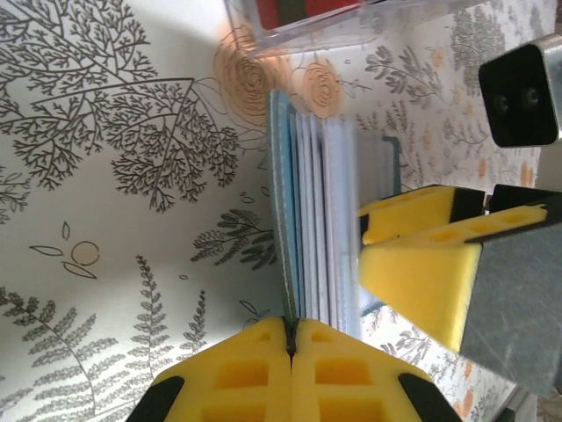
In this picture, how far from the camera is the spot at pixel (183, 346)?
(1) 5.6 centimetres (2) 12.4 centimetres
2
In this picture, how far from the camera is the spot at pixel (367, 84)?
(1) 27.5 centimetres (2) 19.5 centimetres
2
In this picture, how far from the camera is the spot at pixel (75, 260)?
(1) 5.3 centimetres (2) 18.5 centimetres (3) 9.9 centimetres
3
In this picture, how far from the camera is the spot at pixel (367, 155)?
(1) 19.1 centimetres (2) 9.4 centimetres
1
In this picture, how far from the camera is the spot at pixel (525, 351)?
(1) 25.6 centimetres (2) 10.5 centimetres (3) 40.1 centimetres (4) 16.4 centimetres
2
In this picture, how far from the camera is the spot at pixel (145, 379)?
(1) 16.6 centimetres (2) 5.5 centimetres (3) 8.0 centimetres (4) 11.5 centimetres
4
